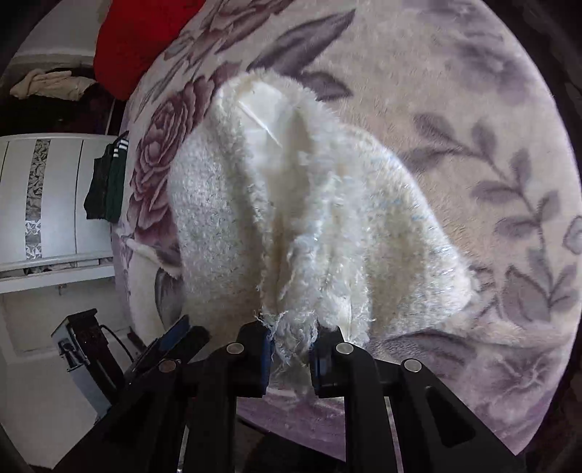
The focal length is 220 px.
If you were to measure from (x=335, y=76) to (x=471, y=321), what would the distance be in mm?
326

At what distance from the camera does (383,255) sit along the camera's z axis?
17.4cm

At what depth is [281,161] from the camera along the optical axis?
156mm

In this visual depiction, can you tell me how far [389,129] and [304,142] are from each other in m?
0.12

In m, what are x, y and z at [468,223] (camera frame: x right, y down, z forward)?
(0.169, -0.024, 0.164)

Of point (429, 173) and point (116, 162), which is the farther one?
point (116, 162)

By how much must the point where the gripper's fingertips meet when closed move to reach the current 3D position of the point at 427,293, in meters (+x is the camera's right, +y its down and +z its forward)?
(0.112, 0.001, 0.030)

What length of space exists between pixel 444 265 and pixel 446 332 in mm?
72

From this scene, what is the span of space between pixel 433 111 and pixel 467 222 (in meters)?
0.13

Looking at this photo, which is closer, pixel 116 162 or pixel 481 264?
pixel 481 264

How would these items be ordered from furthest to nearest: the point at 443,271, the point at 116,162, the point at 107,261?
the point at 107,261 → the point at 116,162 → the point at 443,271

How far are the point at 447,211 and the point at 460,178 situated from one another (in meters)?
0.04

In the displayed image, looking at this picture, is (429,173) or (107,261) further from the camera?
(107,261)

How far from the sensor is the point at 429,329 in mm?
171

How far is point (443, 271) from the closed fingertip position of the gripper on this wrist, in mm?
129

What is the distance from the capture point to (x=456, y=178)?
0.17 meters

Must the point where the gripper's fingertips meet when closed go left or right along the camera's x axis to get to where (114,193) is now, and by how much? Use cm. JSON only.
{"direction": "left", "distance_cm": 68.7}

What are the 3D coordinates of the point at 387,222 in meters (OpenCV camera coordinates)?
(0.077, -0.021, 0.167)

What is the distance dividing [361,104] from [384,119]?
0.117ft

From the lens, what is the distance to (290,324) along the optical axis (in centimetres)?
11.6

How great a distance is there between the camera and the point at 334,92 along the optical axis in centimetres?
22.8

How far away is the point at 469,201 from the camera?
0.530ft

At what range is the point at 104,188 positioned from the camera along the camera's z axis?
0.69m

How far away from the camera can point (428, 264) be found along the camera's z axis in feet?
0.51

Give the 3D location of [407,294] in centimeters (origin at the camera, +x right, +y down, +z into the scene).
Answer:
(9.7, 3.8, 16.6)

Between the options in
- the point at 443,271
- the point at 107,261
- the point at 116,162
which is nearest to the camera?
the point at 443,271
